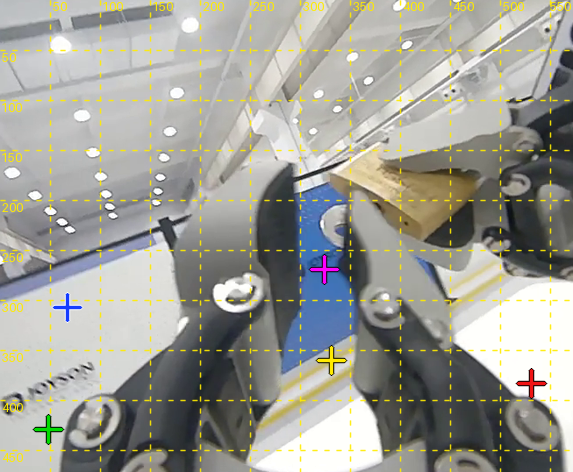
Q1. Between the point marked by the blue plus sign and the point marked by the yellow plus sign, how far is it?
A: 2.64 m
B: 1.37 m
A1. B

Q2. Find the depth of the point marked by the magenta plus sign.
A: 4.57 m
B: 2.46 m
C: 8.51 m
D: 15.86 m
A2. B

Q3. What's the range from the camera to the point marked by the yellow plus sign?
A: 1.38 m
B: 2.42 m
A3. B

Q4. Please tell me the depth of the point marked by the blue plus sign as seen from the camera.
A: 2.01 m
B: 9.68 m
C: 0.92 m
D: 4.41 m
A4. A

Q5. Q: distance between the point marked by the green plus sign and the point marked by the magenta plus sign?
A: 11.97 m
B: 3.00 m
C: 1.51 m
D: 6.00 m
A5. C

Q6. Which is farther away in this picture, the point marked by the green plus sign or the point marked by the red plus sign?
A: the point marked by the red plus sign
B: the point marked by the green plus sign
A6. B

